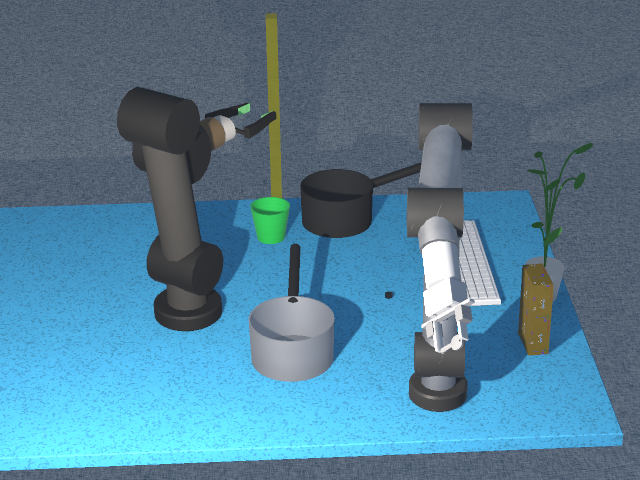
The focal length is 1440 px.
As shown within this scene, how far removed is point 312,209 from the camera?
3320 millimetres

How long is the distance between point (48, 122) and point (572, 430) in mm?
3626

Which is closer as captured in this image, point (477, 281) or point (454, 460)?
point (477, 281)

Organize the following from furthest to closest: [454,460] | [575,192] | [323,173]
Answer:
[575,192] > [454,460] > [323,173]

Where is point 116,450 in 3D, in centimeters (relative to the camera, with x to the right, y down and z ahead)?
(-37.3, 38.6, 264.2)

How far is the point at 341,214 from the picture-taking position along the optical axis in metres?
3.303

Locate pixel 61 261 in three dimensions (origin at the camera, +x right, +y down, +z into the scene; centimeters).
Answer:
(-58.4, 4.9, 325.4)

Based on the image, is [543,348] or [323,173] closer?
[543,348]

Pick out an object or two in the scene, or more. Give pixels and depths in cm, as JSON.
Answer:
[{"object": "box", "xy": [535, 309], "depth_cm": 284.6}, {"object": "pot", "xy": [292, 326], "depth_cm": 295.8}]

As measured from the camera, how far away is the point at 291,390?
2.802 m

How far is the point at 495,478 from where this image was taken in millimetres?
3814

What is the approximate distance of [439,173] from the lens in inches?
96.53

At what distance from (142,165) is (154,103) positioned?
20.6cm

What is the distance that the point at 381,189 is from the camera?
528.6 centimetres

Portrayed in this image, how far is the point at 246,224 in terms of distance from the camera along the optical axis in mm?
3396

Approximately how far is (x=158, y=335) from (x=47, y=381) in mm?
260

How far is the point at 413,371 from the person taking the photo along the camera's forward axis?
2.854 meters

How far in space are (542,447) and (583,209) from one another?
2.558 m
